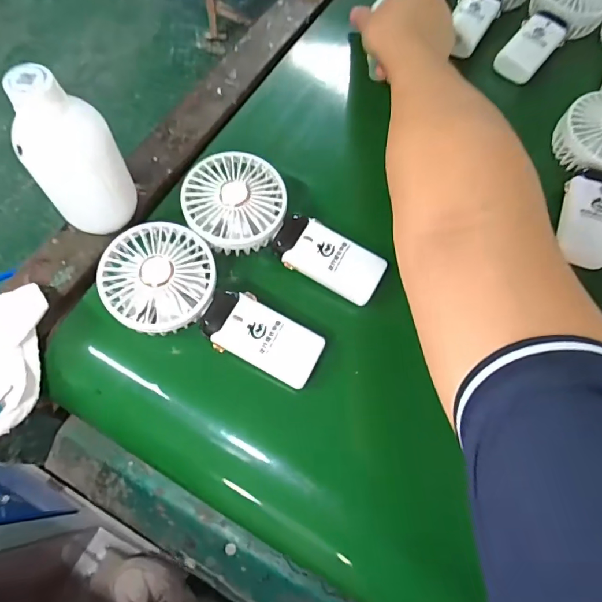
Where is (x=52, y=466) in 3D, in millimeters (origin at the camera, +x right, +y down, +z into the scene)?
(-259, 172, 465)

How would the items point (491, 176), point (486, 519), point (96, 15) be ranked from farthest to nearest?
1. point (96, 15)
2. point (491, 176)
3. point (486, 519)

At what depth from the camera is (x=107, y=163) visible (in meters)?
0.324

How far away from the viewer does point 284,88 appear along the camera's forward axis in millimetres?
475

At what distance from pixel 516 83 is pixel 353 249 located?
30.0 centimetres

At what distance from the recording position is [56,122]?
279 mm

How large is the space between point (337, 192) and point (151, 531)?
15.26 inches

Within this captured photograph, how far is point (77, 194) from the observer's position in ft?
1.080

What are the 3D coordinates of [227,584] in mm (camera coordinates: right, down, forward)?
(-72, 273, 443)

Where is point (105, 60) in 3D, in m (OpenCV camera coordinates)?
(-0.672, -0.825, 1.450)

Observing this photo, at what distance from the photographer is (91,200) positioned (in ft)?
1.111

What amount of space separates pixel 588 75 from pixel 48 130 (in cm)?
55.6

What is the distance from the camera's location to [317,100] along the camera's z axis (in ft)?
1.549

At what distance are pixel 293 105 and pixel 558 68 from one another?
0.307 meters

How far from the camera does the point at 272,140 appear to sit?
1.481 ft

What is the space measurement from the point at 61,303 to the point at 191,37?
4.801 feet

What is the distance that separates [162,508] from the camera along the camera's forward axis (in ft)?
1.452

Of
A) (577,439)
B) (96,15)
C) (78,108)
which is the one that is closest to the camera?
(577,439)

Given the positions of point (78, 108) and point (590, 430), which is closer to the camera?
point (590, 430)

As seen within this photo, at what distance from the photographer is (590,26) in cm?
50.7

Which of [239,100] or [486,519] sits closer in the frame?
[486,519]

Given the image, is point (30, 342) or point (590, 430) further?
point (30, 342)

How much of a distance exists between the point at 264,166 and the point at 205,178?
0.053 meters
